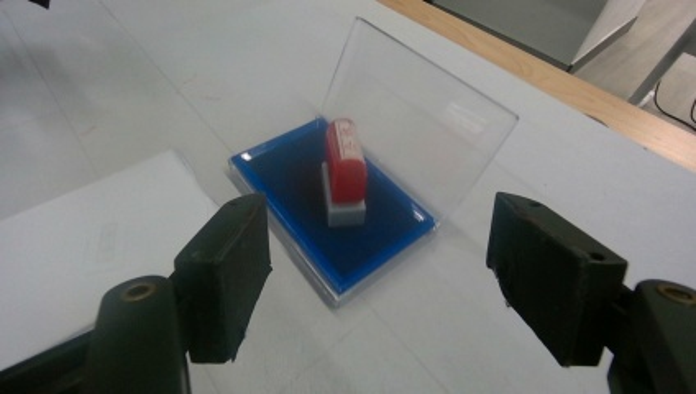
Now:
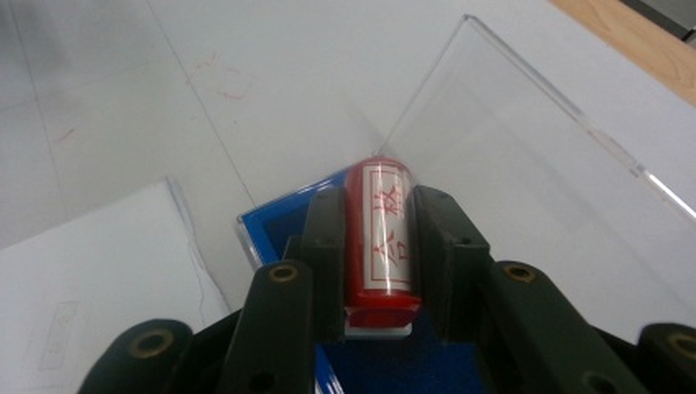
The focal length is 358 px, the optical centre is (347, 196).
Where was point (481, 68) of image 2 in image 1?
[370, 44]
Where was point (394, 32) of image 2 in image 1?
[324, 53]
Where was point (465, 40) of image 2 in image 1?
[358, 30]
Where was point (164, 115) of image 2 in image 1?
[163, 113]
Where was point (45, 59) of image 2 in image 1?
[64, 87]
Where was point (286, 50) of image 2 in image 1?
[248, 68]
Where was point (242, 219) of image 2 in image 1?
[231, 160]
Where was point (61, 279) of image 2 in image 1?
[103, 212]
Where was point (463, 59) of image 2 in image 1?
[360, 42]
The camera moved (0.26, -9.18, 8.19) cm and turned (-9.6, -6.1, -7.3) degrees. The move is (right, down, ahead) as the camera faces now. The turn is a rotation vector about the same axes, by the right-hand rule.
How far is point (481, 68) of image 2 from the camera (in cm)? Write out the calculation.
Same point in image 1: (370, 44)
Lens distortion: small
Without the rotation = (370, 44) rotated by (9.6, 6.1, 7.3) degrees = (438, -29)
Shift in y = -29 - 68 = -97 px
Pixels from centre = -29 - 196 = -225 px
Depth = (focal length * move down - pixels from centre * move ahead) / shift = (358 * (-9.18) - (-225) * 8.19) / (-97) = (-3286.44 - (-1842.75)) / (-97) = -1443.69 / (-97) = 14.9 cm
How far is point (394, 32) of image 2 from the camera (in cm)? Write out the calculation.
Same point in image 1: (324, 53)
Lens distortion: small
Without the rotation = (324, 53) rotated by (9.6, 6.1, 7.3) degrees = (386, -22)
Shift in y = -22 - 32 = -54 px
Pixels from centre = -22 - 196 = -218 px
Depth = (focal length * move down - pixels from centre * move ahead) / shift = (358 * (-9.18) - (-218) * 8.19) / (-54) = (-3286.44 - (-1785.42)) / (-54) = -1501.02 / (-54) = 27.8 cm
